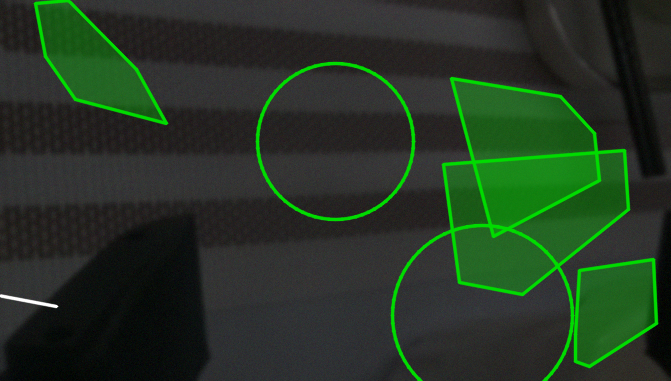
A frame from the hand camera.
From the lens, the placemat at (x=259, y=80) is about 17 cm away.
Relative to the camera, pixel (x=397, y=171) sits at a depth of 18 cm.
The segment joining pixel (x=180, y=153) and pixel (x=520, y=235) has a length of 10 cm.
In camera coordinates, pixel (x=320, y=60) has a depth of 17 cm.
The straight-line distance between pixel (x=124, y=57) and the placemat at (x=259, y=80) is 3 cm.
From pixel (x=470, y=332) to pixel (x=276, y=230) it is 5 cm.
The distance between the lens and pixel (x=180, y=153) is 15 cm.
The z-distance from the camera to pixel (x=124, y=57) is 15 cm.
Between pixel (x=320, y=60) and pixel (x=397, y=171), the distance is 4 cm.
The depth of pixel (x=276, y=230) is 16 cm.
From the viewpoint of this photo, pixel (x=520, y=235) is 19 cm away.
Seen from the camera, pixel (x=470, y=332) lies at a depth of 15 cm.
